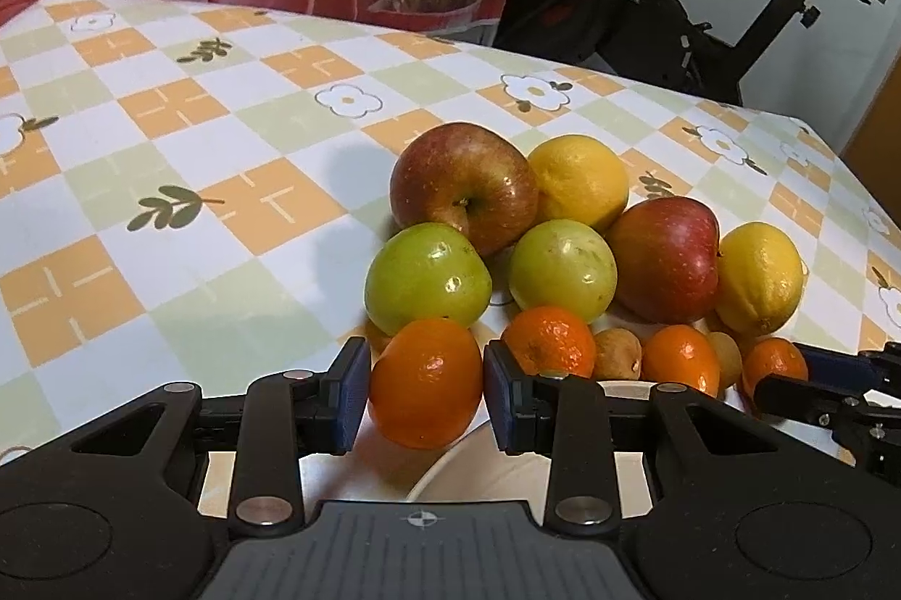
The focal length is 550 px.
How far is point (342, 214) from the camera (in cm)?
26.6
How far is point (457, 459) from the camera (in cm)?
15.3
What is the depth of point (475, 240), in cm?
23.2
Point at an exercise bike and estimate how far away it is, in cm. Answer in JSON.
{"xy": [565, 12], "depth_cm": 129.6}
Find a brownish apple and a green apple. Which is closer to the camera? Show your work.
Brownish apple: at (460, 176), depth: about 22.4 cm
Green apple: at (428, 271), depth: about 19.7 cm
Compare the depths: 19.7 < 22.4
Closer: green apple
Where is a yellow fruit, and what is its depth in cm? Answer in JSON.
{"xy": [762, 271], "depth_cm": 22.7}
